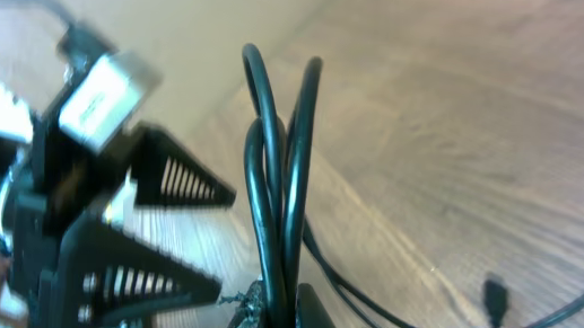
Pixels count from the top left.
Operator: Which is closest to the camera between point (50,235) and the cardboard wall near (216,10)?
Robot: That's point (50,235).
